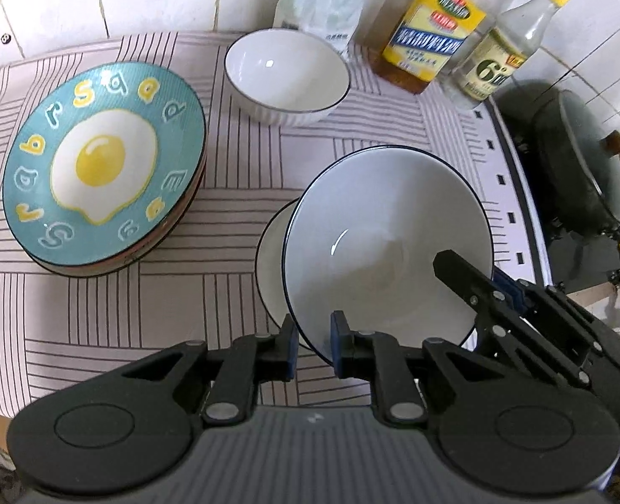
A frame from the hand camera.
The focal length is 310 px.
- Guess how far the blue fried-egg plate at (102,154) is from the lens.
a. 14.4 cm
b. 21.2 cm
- b. 21.2 cm
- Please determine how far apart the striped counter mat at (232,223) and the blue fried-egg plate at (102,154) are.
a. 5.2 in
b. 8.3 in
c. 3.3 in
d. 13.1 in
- a. 5.2 in
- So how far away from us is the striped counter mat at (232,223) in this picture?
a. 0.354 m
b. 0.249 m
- b. 0.249 m
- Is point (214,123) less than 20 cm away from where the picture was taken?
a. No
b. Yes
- a. No
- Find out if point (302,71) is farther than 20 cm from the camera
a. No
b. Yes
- b. Yes
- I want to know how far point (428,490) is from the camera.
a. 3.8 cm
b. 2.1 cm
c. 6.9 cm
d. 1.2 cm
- a. 3.8 cm
